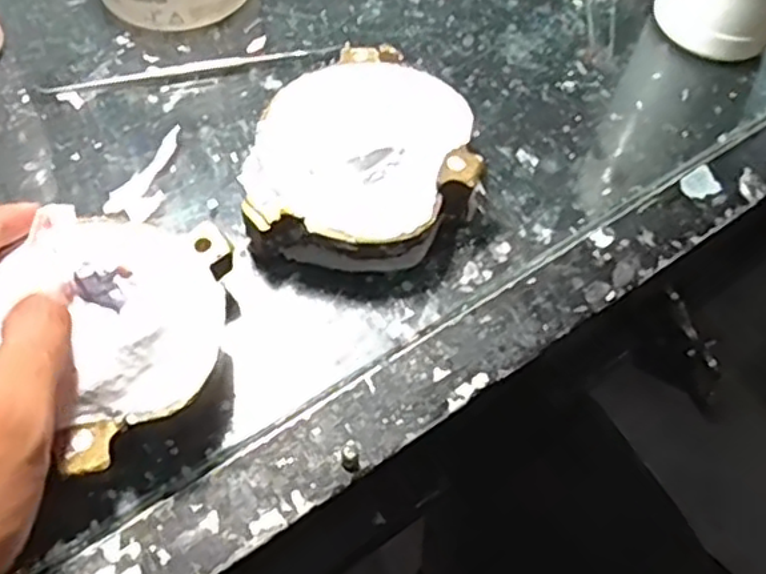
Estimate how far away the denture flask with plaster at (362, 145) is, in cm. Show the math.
Edge pixels: (242, 165), (486, 165)
Physical size ≈ 11.3 cm
Apparent size = 486 - 242 = 244 px
Focal length ≈ 760 px
Distance from the camera = focal length · physical size / apparent size = 760 · 11.3 / 244 = 35.2 cm
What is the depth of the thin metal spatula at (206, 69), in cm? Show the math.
Edge pixels: (38, 92), (340, 50)
Physical size ≈ 16.1 cm
Apparent size = √((340 - 38)² + (92 - 50)²) = 305 px
Distance from the camera = focal length · physical size / apparent size = 760 · 16.1 / 305 = 40.1 cm
